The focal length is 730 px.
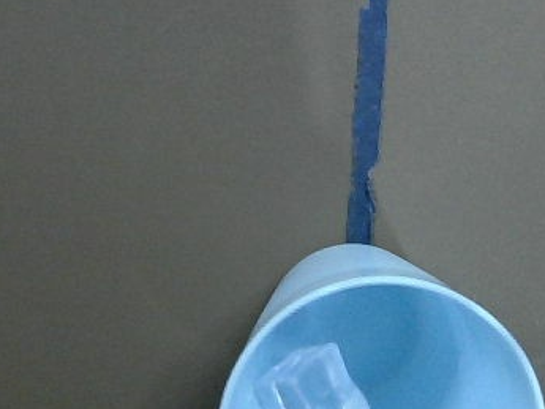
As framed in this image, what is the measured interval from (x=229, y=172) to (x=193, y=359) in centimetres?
6.6

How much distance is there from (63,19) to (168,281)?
0.095m

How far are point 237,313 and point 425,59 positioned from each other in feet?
0.354

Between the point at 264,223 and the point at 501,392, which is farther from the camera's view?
the point at 264,223

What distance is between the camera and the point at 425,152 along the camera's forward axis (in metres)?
0.246

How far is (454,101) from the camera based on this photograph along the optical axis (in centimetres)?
24.3

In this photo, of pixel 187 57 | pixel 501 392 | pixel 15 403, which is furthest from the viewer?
pixel 15 403

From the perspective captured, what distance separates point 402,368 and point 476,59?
0.349 ft

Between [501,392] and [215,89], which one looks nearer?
[501,392]

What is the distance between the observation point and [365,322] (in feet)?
0.816

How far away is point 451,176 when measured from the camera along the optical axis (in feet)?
0.811

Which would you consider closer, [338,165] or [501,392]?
[501,392]

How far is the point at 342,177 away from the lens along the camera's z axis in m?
0.248

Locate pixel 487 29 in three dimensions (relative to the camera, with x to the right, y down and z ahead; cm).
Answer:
(7.2, -5.9, 23.9)

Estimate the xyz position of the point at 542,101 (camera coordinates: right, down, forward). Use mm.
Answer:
(92, -35, 242)

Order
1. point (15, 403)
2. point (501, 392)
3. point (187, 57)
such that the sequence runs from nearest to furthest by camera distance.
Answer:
point (501, 392)
point (187, 57)
point (15, 403)

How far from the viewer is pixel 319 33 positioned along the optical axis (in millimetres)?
240

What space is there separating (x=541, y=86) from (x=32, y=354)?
0.196m

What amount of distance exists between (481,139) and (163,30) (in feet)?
0.371

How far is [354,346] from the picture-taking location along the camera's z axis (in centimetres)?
24.9

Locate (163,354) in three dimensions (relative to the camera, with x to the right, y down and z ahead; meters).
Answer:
(-0.037, 0.051, 0.259)

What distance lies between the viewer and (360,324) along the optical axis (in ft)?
0.816

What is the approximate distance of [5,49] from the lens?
0.794 feet
